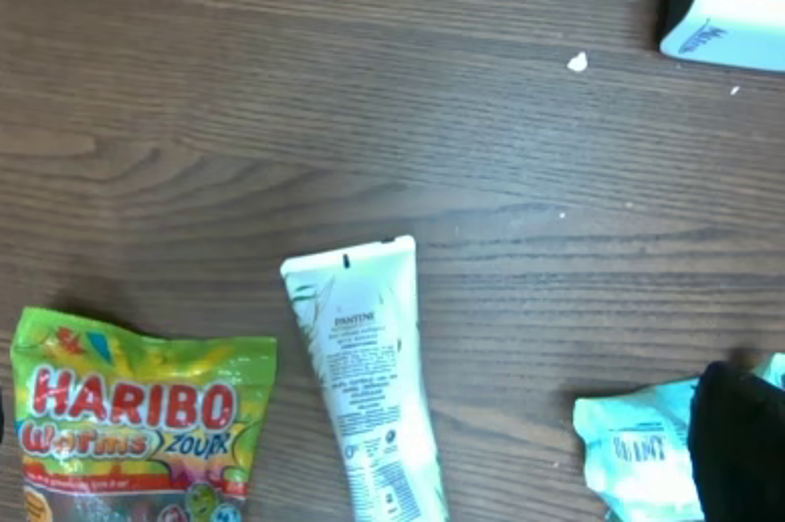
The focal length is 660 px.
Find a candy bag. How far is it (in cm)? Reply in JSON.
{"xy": [138, 406], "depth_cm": 34.8}
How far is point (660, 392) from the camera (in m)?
0.348
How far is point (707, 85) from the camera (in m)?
0.377
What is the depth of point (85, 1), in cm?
40.5
